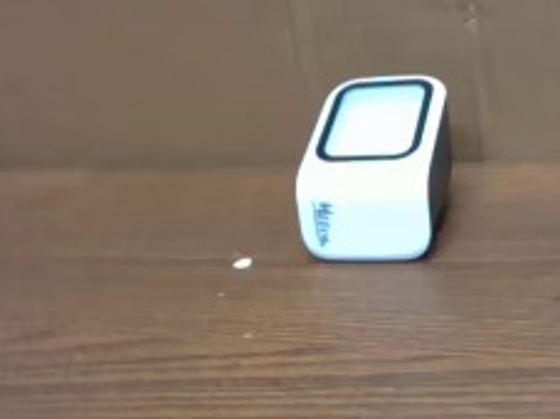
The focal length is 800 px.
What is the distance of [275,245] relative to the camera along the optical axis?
0.585 metres

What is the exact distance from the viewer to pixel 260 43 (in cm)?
69.3

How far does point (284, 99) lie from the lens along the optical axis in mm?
707

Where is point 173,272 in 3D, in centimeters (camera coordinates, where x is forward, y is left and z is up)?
(58.3, 7.0, -4.3)

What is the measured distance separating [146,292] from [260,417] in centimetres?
17.7

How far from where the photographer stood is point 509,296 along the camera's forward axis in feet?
1.499

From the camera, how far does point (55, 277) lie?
616 millimetres

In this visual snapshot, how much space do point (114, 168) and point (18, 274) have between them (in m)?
0.198

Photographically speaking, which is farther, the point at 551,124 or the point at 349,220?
the point at 551,124

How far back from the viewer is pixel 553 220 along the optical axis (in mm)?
528

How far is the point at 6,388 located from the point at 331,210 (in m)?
0.214

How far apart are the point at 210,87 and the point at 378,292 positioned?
312 mm

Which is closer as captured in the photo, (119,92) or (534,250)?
(534,250)

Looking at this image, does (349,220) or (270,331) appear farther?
(349,220)

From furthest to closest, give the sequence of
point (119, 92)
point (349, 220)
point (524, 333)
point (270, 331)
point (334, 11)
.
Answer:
point (119, 92), point (334, 11), point (349, 220), point (270, 331), point (524, 333)

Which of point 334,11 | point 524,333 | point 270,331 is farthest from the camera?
point 334,11

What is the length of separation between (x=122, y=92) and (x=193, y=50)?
9.5 centimetres

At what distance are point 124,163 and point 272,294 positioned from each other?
1.140ft

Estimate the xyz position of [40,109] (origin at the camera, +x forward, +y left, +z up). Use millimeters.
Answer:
(839, 227, 98)

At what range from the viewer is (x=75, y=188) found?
77.9 centimetres

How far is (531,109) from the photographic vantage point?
608 mm

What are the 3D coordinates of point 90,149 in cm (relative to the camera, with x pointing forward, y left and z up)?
(83.5, 18.0, 6.0)

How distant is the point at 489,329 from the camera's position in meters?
0.434
